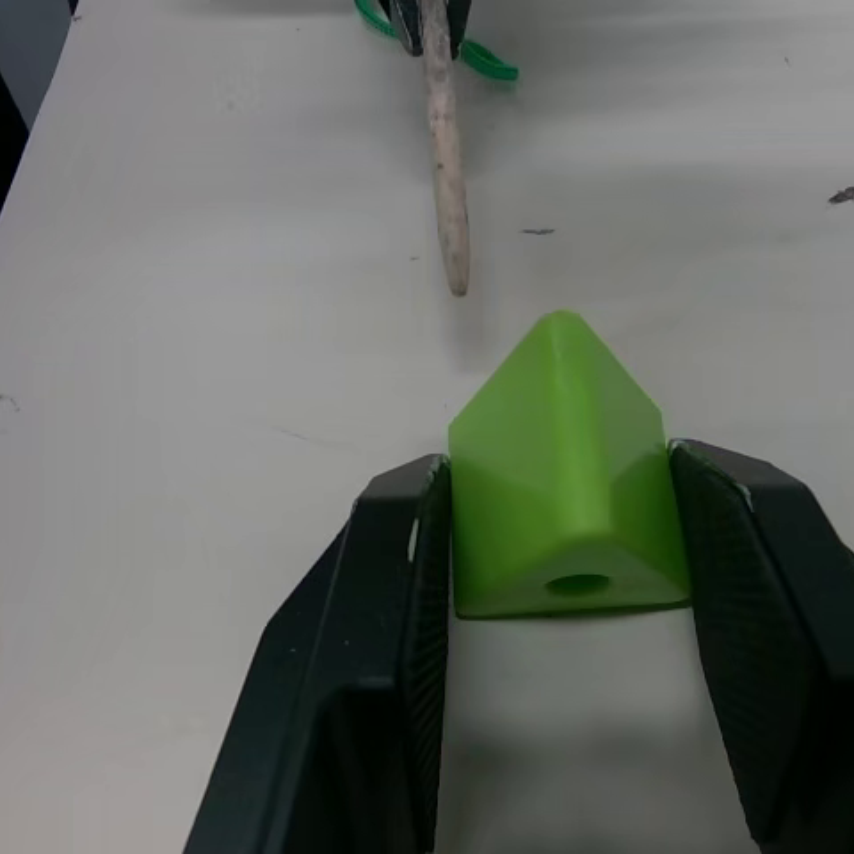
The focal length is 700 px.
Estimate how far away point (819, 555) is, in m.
0.066
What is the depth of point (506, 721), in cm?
8.6
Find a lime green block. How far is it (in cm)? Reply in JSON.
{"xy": [561, 475], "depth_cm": 7.8}
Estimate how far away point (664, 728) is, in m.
0.085
